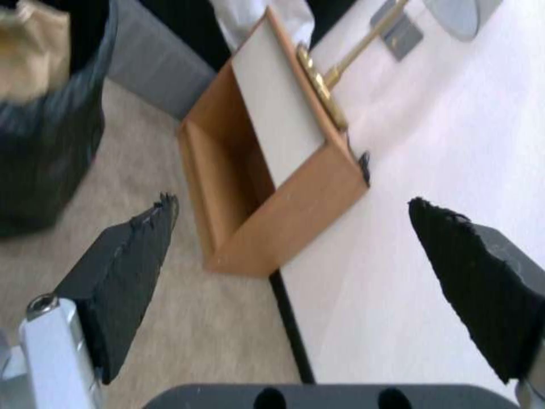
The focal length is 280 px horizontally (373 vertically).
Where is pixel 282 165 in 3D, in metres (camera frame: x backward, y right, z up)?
(-0.677, 0.024, 0.074)

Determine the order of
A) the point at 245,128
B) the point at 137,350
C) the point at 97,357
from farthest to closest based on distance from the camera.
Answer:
the point at 245,128
the point at 137,350
the point at 97,357

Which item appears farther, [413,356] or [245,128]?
[245,128]

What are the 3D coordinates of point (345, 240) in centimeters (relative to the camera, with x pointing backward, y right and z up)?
(-89.6, 23.5, -8.2)

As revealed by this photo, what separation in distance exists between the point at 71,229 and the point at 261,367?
532 millimetres

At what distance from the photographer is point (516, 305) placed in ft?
0.245

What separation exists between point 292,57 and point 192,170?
0.403m

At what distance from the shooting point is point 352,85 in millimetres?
962

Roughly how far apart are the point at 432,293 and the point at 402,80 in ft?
1.598

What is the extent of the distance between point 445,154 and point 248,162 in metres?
0.703

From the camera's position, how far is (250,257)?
0.839 m

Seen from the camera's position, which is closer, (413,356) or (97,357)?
(97,357)

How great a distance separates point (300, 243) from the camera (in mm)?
924

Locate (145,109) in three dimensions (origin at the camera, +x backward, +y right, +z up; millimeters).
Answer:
(-879, -404, 231)

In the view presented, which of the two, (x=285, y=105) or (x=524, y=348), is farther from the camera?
(x=285, y=105)

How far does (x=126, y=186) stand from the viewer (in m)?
0.682

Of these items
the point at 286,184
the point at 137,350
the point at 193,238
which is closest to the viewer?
the point at 137,350

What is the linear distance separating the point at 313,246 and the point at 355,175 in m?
0.268

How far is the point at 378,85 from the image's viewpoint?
90.5 cm

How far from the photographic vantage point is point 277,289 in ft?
3.295

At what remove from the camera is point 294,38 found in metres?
0.987

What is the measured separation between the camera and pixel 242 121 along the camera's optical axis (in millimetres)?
1023

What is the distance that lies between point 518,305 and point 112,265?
0.110m
